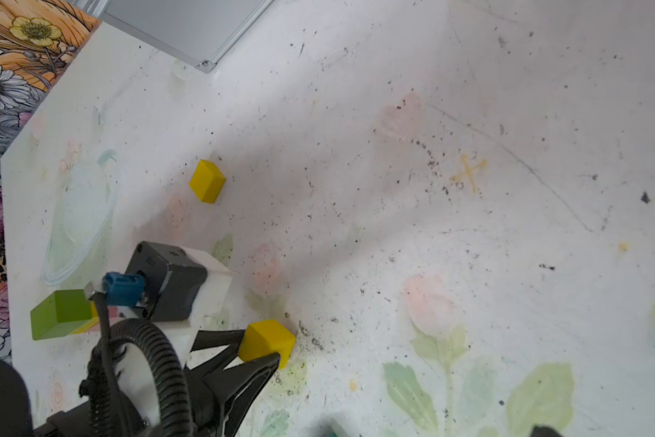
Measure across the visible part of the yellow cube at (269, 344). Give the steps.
Actual size: about 3.9 cm
Opposite edges: (244, 335), (290, 352)
Size in the image = sqrt((290 - 244)^2 + (352 - 335)^2) = 49 px
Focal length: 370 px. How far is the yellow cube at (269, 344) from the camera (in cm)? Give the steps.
Depth = focal length * actual size / size in the image = 370 * 3.9 / 49 = 29.4 cm
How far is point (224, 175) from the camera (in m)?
0.380
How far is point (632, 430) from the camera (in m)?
0.197
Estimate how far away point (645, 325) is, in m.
0.196
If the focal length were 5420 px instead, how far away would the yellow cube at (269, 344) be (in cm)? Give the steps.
Depth = focal length * actual size / size in the image = 5420 * 3.9 / 49 = 431.4 cm
